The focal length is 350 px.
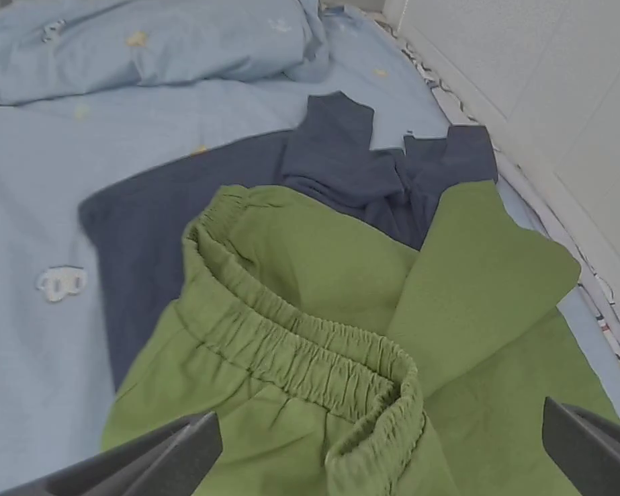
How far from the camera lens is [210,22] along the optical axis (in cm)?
50.2

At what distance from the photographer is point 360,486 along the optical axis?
105 mm

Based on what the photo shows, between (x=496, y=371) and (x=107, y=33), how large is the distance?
683mm

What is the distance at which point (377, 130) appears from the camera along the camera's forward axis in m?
0.461

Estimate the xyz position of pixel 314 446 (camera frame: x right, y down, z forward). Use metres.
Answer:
(-0.001, 0.103, 0.168)

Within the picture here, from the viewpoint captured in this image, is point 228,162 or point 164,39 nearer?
point 228,162

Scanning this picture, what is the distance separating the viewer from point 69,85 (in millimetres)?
447

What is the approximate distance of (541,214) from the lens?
38.6 centimetres

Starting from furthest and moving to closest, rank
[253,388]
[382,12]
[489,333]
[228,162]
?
[382,12], [228,162], [489,333], [253,388]

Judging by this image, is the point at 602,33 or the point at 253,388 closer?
the point at 253,388

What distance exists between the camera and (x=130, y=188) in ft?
1.067

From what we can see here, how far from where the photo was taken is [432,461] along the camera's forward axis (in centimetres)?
13.6

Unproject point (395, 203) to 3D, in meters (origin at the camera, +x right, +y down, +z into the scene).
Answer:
(0.085, -0.045, 0.339)

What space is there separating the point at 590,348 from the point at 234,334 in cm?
33.8

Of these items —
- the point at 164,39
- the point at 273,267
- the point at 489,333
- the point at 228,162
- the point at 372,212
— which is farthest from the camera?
the point at 164,39

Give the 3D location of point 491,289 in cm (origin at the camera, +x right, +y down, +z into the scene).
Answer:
(14.0, 3.3, 24.5)

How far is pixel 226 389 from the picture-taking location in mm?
181

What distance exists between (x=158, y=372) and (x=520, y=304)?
0.854ft

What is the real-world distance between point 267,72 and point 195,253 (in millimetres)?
390

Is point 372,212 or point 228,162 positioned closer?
point 372,212

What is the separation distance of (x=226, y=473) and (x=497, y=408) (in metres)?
0.193

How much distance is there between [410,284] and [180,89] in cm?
44.5

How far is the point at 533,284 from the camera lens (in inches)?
10.01
